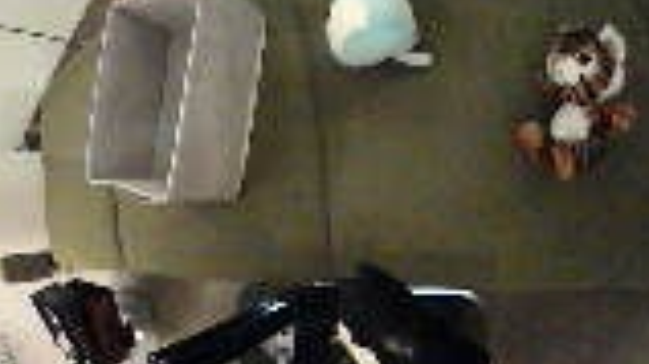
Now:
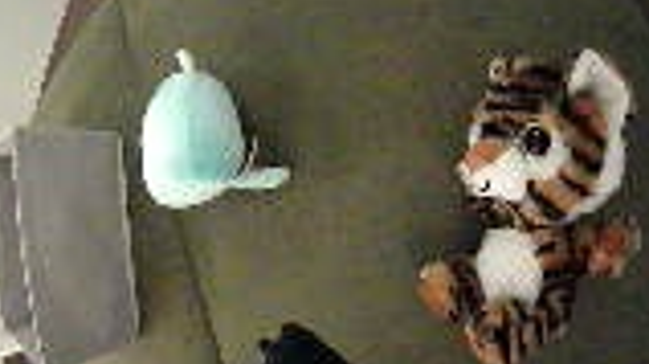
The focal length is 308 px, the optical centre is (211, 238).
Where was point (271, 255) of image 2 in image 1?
[405, 117]
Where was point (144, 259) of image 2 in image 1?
[265, 121]
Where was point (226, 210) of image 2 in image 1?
[369, 81]
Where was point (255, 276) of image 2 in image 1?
[386, 133]
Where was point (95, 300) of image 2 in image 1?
[222, 140]
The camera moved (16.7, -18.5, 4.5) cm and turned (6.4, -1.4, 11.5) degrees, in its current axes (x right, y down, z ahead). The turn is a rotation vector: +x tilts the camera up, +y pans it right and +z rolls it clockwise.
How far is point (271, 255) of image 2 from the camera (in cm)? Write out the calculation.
Match in image 1: (405, 117)
Lens distortion: too large to triangulate
Depth ≈ 31.2 cm
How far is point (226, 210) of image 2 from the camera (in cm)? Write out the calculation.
Match in image 1: (369, 81)
Lens distortion: too large to triangulate
Depth ≈ 34.3 cm
